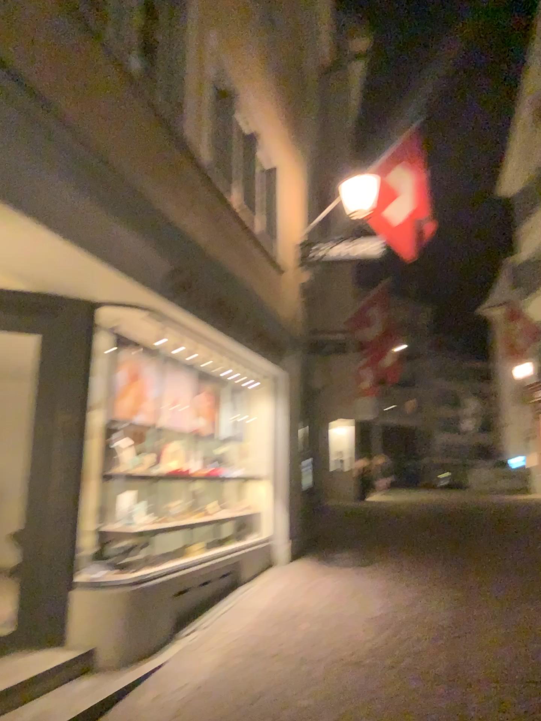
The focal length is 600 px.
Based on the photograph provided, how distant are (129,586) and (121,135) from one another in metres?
3.16

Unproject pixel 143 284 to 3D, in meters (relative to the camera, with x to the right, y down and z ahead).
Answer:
(-0.91, -0.49, 4.34)

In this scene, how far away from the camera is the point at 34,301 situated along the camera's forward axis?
4.19 metres

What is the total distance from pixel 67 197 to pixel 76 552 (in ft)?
7.62

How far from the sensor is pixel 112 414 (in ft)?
15.7

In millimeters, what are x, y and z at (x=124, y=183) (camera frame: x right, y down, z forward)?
(-1007, -1176, 4164)

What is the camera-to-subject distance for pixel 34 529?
13.0 ft

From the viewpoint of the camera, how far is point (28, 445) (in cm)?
406

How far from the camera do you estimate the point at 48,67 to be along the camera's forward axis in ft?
10.9

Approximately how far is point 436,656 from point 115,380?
314 cm

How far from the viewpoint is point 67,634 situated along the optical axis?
387cm

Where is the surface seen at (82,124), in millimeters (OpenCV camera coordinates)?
(-1144, -1396, 3666)

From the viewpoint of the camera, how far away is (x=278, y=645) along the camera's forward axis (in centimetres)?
439

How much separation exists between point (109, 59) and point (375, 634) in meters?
4.68

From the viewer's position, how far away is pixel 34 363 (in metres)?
4.16

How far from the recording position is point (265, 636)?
4570mm
